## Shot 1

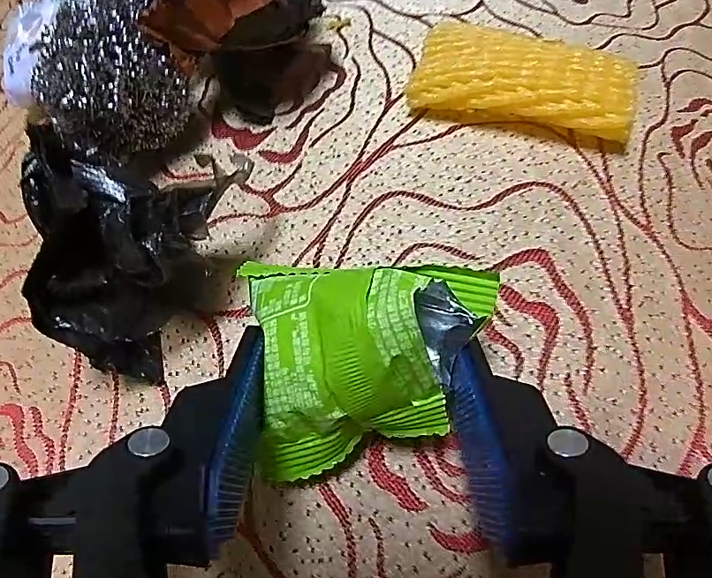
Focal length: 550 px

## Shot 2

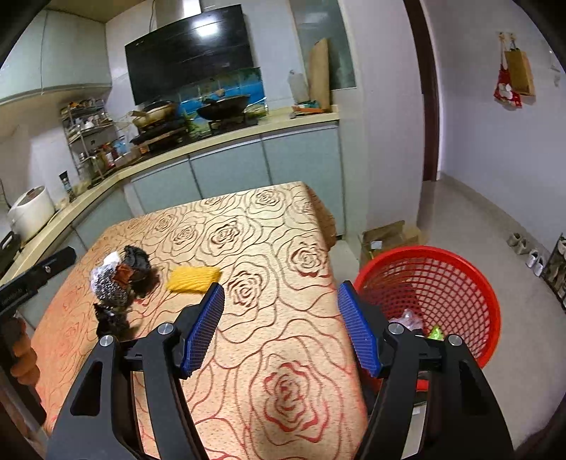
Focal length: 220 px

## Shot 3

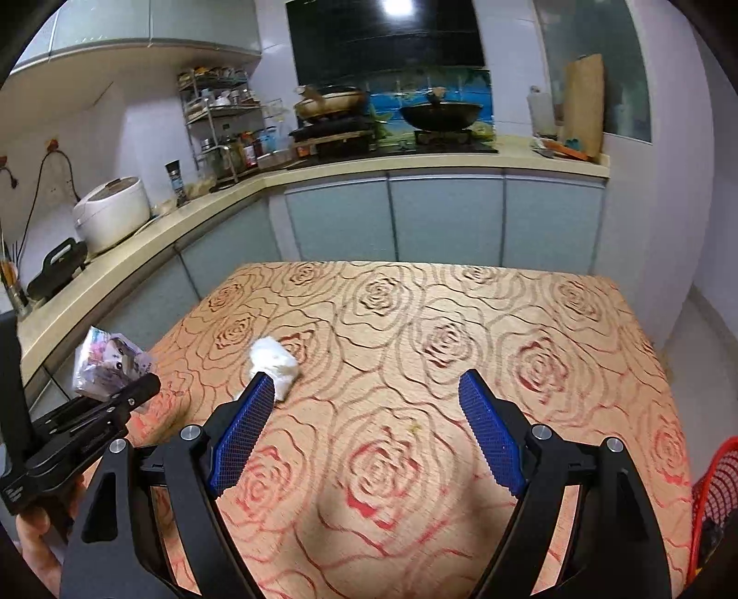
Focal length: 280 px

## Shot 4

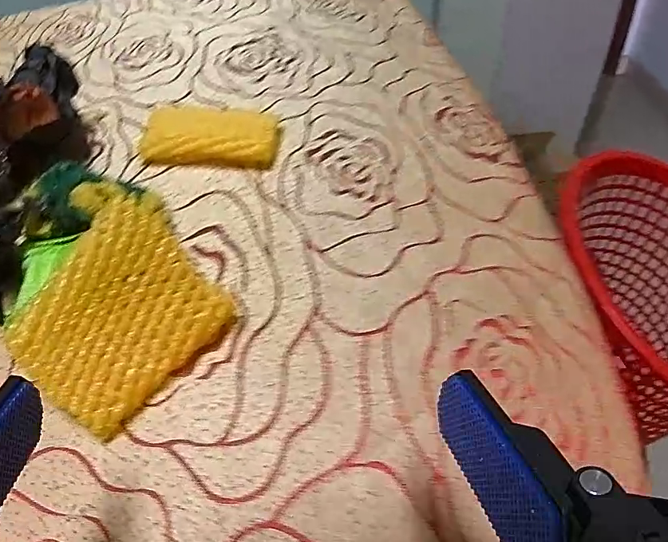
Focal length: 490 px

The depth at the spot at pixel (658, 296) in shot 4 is 371 millimeters.
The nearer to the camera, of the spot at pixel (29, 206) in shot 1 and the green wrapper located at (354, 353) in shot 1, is the green wrapper located at (354, 353) in shot 1.
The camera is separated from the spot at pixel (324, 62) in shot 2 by 789 millimeters.
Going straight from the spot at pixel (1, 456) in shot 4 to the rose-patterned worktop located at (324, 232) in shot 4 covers 182 millimeters.
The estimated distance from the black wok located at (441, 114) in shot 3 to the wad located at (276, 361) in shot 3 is 927 millimeters.
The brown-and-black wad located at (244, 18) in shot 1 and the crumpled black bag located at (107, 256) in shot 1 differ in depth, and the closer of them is the crumpled black bag.
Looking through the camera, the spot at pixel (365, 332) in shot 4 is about 204 millimeters away.
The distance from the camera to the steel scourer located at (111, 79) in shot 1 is 144 millimeters.
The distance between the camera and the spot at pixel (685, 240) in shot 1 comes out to 141 millimeters.
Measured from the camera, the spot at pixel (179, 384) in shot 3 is 274 millimeters away.
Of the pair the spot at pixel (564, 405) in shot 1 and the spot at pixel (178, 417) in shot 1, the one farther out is the spot at pixel (564, 405) in shot 1.
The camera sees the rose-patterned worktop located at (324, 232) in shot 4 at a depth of 238 millimeters.
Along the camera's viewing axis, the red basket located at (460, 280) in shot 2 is 232 millimeters out.
